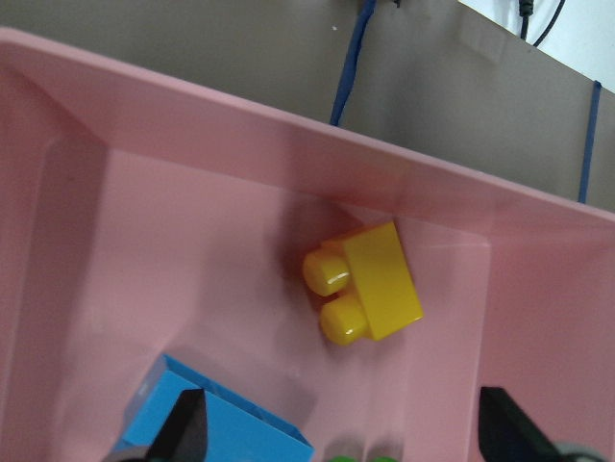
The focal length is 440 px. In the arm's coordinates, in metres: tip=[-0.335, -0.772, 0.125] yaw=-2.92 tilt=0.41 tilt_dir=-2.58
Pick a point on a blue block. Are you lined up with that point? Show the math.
Blue block: at (244, 432)
Spot straight below the gripper: (255, 332)
Gap right in the picture ≈ -0.016 m
Gap up in the picture ≈ -0.047 m
Picture right, in the arm's axes = (cos(yaw), sin(yaw)) = (cos(-2.92), sin(-2.92)) = (-0.976, -0.220)
Picture up, in the arm's axes = (-sin(yaw), cos(yaw)) = (0.220, -0.976)
Move = gap right · picture right + gap up · picture up = -0.016 · (-0.976, -0.220) + (-0.047) · (0.220, -0.976) = (0.005, 0.049) m
New position = tip + move = (-0.335, -0.772) + (0.005, 0.049) = (-0.330, -0.723) m
Length of the move = √(0.005² + 0.049²) = 0.049 m
Lined up (within 0.02 m)? 0.049 ≥ 0.02, so no
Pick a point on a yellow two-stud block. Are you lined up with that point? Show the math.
Yellow two-stud block: at (359, 265)
Spot straight below the gripper: (255, 332)
Gap right in the picture ≈ 0.058 m
Gap up in the picture ≈ 0.040 m
Picture right, in the arm's axes = (cos(yaw), sin(yaw)) = (cos(-2.92), sin(-2.92)) = (-0.976, -0.220)
Picture up, in the arm's axes = (-sin(yaw), cos(yaw)) = (0.220, -0.976)
Move = gap right · picture right + gap up · picture up = 0.058 · (-0.976, -0.220) + 0.040 · (0.220, -0.976) = (-0.048, -0.052) m
New position = tip + move = (-0.335, -0.772) + (-0.048, -0.052) = (-0.383, -0.824) m
Length of the move = √((-0.048)² + (-0.052)²) = 0.071 m
Lined up (within 0.02 m)? 0.071 ≥ 0.02, so no
